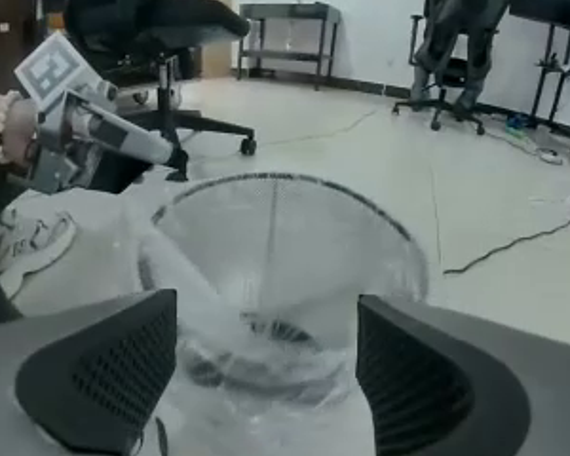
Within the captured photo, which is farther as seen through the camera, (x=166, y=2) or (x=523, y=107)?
(x=523, y=107)

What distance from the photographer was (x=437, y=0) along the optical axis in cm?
128.2

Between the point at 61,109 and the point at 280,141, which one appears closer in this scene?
the point at 61,109

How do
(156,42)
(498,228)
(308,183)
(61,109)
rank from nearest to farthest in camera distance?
1. (61,109)
2. (308,183)
3. (156,42)
4. (498,228)

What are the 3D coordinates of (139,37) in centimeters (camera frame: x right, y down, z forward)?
(-38.5, -48.6, 58.4)

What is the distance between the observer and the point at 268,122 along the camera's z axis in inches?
57.53

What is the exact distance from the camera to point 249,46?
280.9 centimetres

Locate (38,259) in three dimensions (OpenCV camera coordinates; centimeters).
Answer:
(-49.0, 8.8, 47.6)

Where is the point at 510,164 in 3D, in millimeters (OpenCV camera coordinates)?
(1163, -271, 1247)

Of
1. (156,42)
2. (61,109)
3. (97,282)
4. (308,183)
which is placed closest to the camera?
(61,109)

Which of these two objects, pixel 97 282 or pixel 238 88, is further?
pixel 238 88

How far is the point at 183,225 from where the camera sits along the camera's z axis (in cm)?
28.6

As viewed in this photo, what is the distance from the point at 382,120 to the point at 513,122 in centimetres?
146.9

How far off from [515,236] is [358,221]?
2.399 ft

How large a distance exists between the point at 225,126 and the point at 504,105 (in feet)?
9.26

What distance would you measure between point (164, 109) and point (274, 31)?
2617 millimetres

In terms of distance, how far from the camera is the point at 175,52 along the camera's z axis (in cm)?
76.3

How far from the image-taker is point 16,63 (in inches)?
27.04

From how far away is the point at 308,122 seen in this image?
152.5 cm

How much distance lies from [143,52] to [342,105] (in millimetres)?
1658

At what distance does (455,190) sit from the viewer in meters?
0.95

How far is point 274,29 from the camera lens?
2.73 meters

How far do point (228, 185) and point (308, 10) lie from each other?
268.7cm
